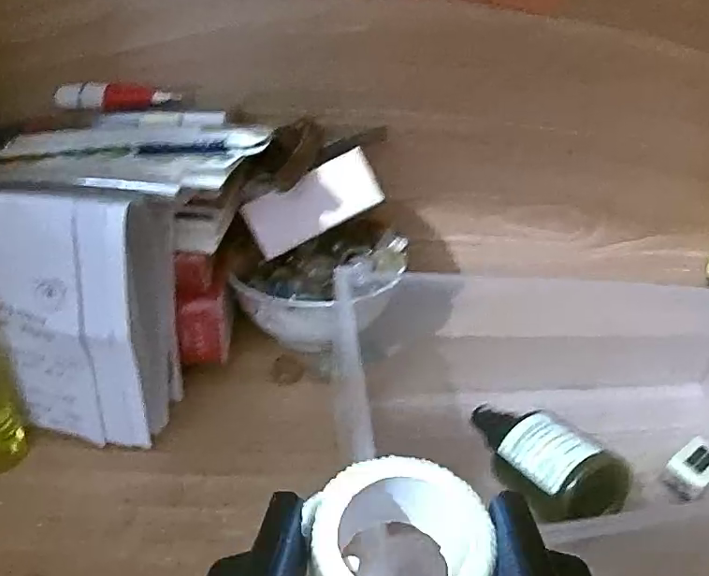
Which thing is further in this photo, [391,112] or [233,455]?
[391,112]

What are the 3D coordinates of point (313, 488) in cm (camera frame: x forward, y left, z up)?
(26.4, 2.0, -9.6)

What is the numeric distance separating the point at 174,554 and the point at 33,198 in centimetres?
16.5

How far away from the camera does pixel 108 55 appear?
329 millimetres

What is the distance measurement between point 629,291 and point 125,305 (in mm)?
262

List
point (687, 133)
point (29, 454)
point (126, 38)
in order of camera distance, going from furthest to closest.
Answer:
1. point (687, 133)
2. point (126, 38)
3. point (29, 454)

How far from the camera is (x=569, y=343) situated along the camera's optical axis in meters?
0.32

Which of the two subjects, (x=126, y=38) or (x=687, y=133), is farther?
(x=687, y=133)

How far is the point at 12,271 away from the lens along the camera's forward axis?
230mm

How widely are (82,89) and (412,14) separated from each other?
0.21m

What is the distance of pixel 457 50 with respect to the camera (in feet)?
1.14

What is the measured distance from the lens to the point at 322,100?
14.17 inches

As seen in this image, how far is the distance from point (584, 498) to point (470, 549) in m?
0.13

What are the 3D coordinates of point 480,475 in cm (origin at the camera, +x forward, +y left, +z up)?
(27.3, -6.3, -9.4)

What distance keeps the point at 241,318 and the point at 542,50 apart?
270mm

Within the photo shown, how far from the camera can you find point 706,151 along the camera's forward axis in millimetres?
386

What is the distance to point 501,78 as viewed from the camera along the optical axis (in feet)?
1.18

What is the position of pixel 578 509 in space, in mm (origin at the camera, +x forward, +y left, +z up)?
(207, -90, -88)

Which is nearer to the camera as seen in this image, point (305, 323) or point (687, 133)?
point (305, 323)

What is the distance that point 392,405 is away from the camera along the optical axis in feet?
1.04

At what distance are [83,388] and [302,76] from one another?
0.23 meters

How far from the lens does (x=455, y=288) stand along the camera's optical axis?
292 millimetres

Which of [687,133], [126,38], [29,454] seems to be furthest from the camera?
[687,133]
